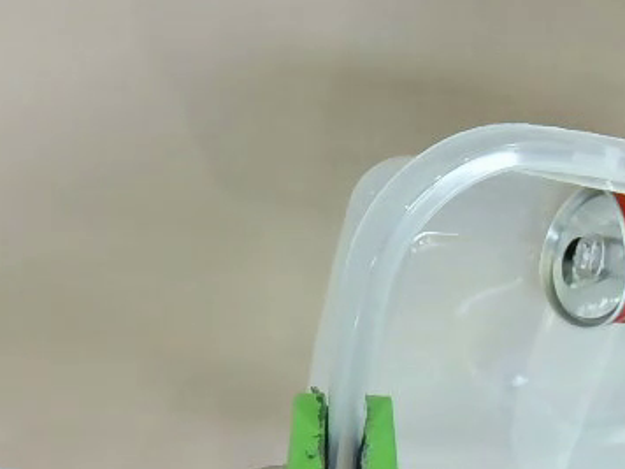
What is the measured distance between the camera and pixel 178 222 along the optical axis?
1.185ft

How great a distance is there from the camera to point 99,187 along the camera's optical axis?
1.144 ft

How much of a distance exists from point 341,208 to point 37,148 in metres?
0.179

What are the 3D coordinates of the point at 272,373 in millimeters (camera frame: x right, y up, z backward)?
(-25, -88, -400)

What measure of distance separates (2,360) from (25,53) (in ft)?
0.642

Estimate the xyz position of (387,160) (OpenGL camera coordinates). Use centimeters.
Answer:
(4.3, 4.2, -36.2)

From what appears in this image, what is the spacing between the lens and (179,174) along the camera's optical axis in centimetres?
35.3

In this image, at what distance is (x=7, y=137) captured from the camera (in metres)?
0.333

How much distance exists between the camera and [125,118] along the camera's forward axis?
1.113ft

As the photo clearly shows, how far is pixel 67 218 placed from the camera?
35.2 centimetres

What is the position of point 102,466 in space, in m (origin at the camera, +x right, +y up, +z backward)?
(-0.148, -0.161, -0.410)

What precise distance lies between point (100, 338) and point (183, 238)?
85mm

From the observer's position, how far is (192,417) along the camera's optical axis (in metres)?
0.404

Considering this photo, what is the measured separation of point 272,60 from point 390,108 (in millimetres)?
71

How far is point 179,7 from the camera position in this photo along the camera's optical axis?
0.324 m

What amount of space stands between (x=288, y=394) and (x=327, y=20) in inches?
9.18

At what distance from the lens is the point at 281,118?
349mm

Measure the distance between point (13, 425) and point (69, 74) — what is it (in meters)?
0.240
